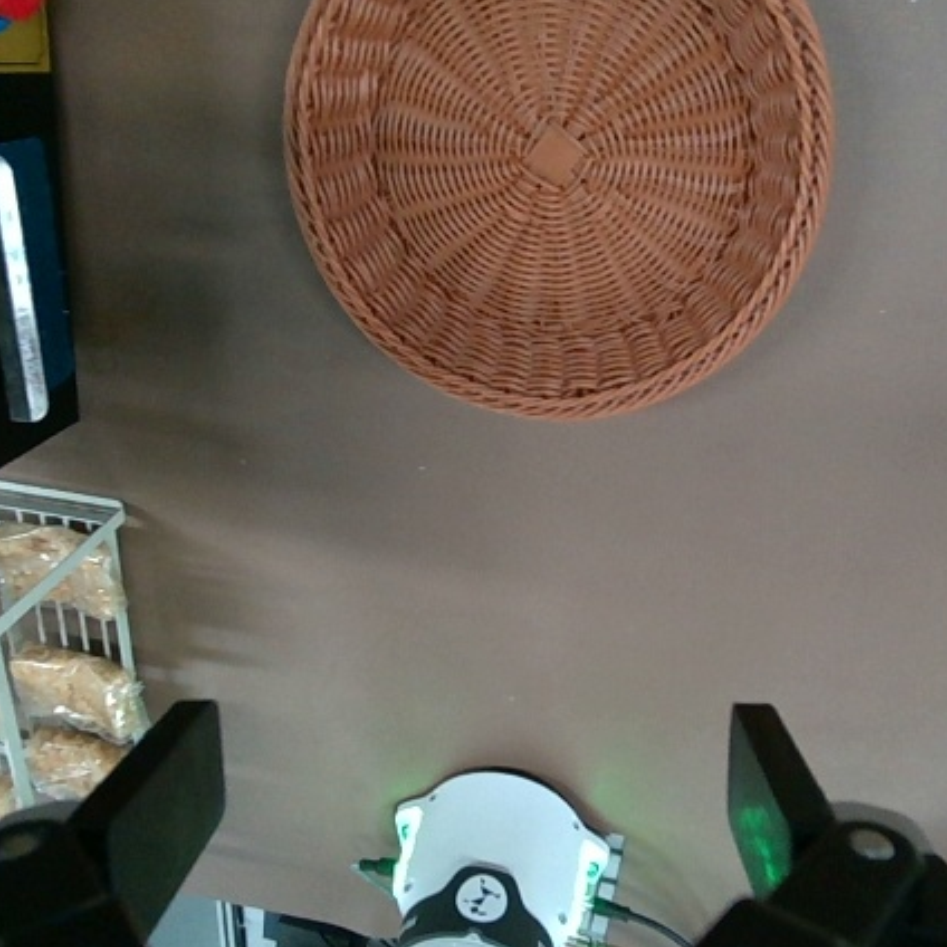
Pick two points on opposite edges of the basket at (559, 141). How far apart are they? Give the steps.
Actual span ≈ 28.9 cm
Edge pixels: (289, 155), (829, 155)
Span in the image = 829 − 289 = 540 px
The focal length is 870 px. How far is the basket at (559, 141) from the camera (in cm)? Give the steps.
Depth = focal length × actual span / span in the image = 870 × 28.9 / 540 = 46.6 cm
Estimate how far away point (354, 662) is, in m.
0.705
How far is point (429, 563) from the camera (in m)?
0.652
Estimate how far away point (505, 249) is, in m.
0.523
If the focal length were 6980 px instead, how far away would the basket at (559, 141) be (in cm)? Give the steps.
Depth = focal length × actual span / span in the image = 6980 × 28.9 / 540 = 373.6 cm
